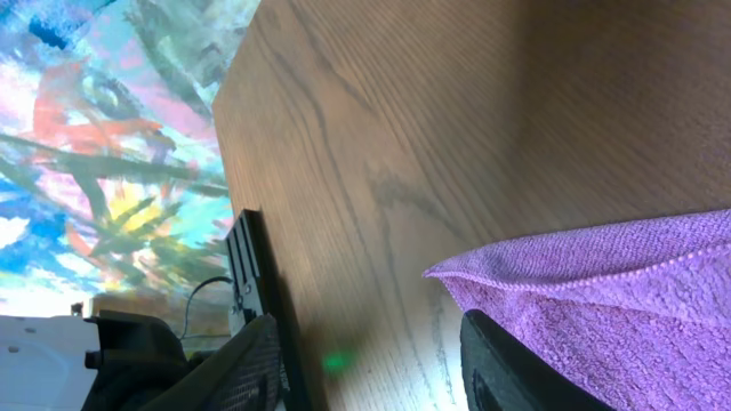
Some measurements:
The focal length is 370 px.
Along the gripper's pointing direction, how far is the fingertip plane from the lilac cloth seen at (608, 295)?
It's 0.066 metres.

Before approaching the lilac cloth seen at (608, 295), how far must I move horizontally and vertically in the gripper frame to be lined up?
It's 0.113 metres to the right and 0.038 metres down in the gripper's frame.

